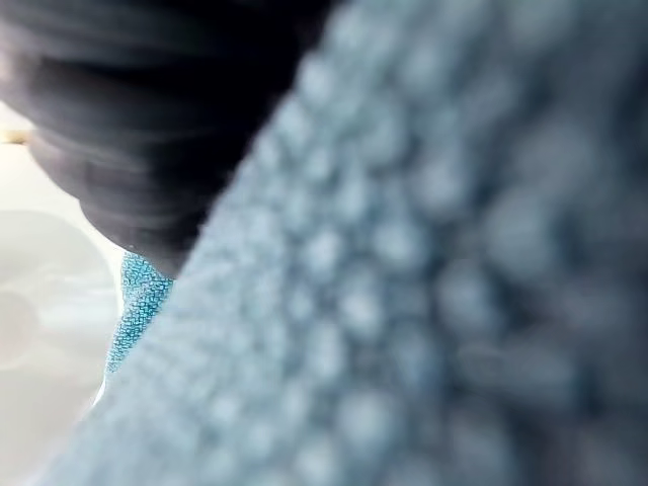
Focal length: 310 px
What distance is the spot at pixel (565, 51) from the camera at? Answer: 23 millimetres
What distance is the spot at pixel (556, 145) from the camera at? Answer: 24 millimetres
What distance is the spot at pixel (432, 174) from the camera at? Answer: 31 millimetres
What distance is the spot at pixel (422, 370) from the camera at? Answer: 29 millimetres
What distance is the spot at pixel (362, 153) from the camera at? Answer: 34 millimetres
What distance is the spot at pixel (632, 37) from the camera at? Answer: 20 millimetres
